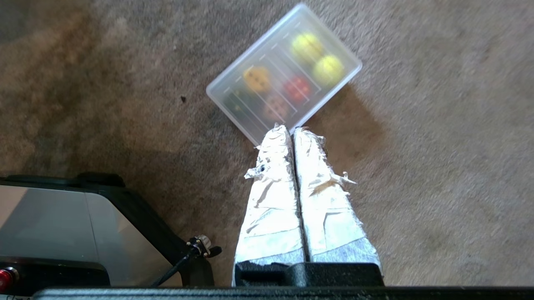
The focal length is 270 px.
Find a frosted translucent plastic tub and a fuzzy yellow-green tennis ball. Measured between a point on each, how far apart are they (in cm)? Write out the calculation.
Frosted translucent plastic tub: pixel (293, 69), depth ≈ 54.0 cm
Fuzzy yellow-green tennis ball: pixel (328, 72), depth ≈ 53.7 cm
Gap in the image plane ≈ 7.1 cm
Depth gap = 54.0 - 53.7 = 0.3 cm
Distance = √(gap in the image plane² + depth gap²) = √(7.1² + 0.3²) = 7.1 cm
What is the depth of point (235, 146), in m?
0.585
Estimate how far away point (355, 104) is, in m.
0.594
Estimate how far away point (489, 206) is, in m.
0.601
